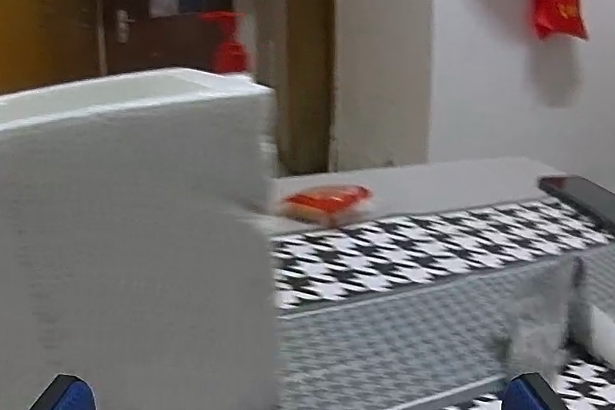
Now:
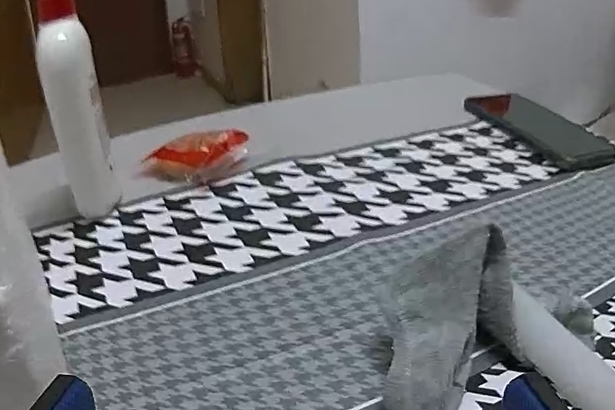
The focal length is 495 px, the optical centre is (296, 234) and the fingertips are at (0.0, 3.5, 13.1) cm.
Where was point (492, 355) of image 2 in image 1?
[573, 352]
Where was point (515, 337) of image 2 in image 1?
[591, 337]
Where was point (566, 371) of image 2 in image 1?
out of view
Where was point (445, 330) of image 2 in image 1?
[547, 327]
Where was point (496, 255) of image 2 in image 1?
[579, 279]
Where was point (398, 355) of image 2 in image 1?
[515, 342]
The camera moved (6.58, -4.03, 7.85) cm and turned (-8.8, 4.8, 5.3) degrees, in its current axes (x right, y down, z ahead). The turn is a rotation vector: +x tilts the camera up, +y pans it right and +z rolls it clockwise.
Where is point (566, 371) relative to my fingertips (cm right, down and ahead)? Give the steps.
In image 1: out of view, so can't triangulate
Estimated depth ≈ 18.8 cm
Right of the camera ≈ 11.9 cm
Down from the camera ≈ 6.0 cm
Offset = (right, down, depth) − fingertips = (11.9, 6.0, 18.8) − (0.0, 3.5, 13.1) = (11.9, 2.5, 5.7) cm
Would closing now pinch that exact spot? no
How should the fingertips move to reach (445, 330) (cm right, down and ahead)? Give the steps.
In image 1: (547, 327)
Lens distortion: noticeable, but triangulation still works here
With the camera's turn undone = (547, 327) rotated by (8.8, -4.8, -5.3) degrees = (498, 228)
Shift in y = 228 − 330 = -102 px
Pixels from centre = 228 − 234 = -6 px
Depth = (focal length × move down − pixels from centre × move ahead) / shift = (495 × (-4.03) − (-6) × 7.85) / (-102) = (-1994.85 − (-47.1)) / (-102) = -1947.75 / (-102) = 19.1 cm
Right of the camera ≈ 6.0 cm
Down from the camera ≈ 3.9 cm
Offset = (right, down, depth) − fingertips = (6.0, 3.9, 19.1) − (0.0, 3.5, 13.1) = (6.0, 0.4, 6.0) cm
Would closing now pinch that exact spot? no
